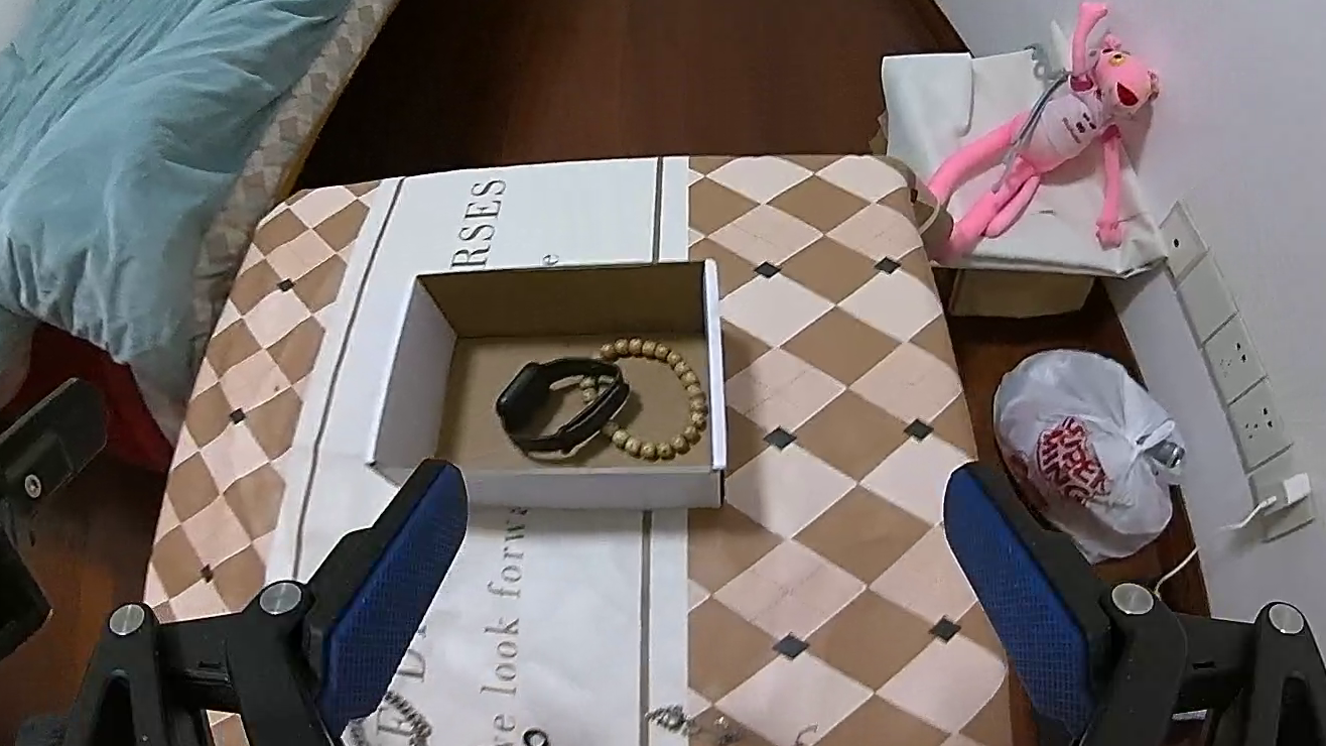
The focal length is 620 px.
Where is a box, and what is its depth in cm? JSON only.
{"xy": [470, 330], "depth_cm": 38.3}
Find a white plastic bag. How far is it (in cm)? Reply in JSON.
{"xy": [1074, 425], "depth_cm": 61.9}
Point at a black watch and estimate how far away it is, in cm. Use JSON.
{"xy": [532, 384], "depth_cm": 34.4}
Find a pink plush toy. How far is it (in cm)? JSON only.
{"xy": [1108, 89], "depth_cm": 63.1}
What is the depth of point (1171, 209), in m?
0.64
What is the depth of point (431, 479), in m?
0.10
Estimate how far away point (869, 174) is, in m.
0.47
